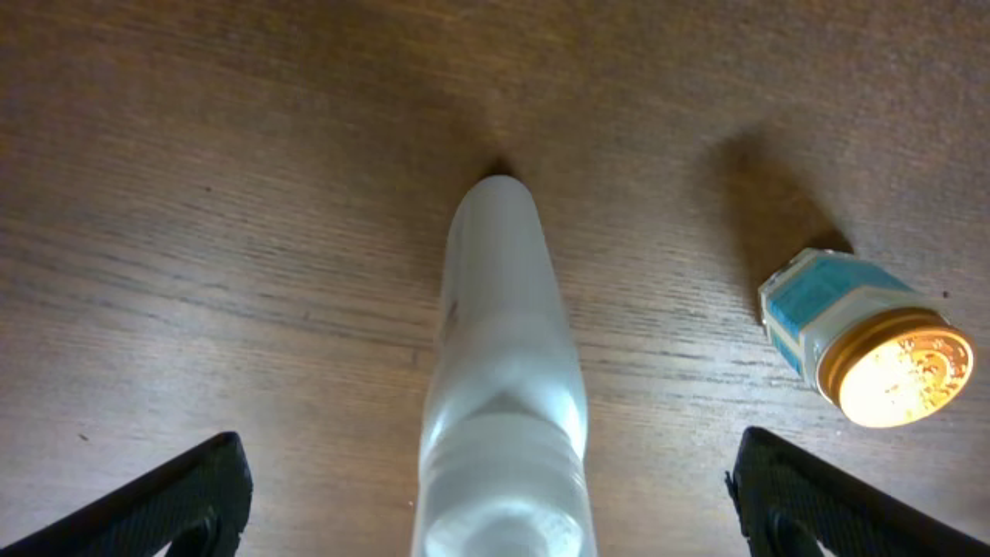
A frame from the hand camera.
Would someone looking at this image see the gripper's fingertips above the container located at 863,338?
no
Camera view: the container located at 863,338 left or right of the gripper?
right
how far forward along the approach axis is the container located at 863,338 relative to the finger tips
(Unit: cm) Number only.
5.3
